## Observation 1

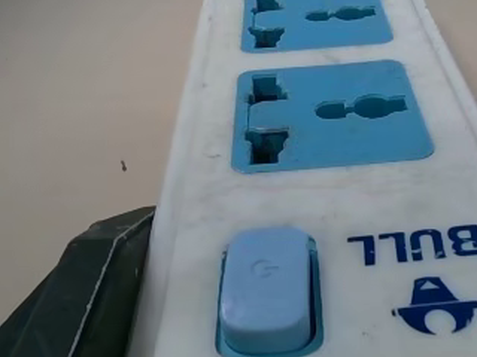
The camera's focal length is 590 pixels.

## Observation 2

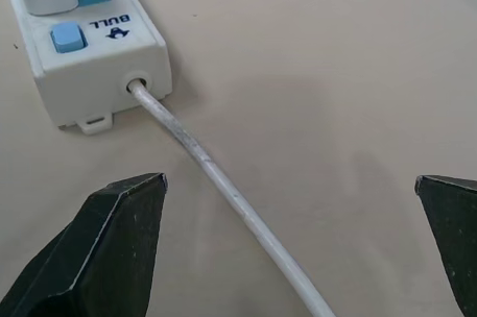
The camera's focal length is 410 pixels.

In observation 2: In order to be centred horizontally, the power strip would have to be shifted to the right.
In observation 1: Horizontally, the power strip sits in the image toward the right.
